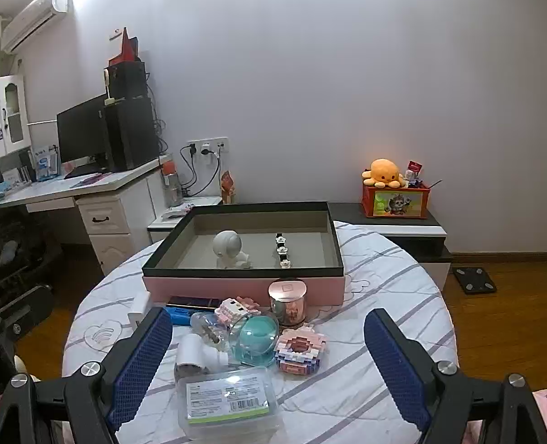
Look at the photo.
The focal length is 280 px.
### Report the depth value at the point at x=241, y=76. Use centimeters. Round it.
134cm

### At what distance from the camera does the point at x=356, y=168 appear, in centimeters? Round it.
146cm

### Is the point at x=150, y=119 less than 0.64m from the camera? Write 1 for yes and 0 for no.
0

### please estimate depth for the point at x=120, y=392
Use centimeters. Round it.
6cm

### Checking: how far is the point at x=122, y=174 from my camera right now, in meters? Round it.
1.23m

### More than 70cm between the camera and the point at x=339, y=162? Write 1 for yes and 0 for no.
1

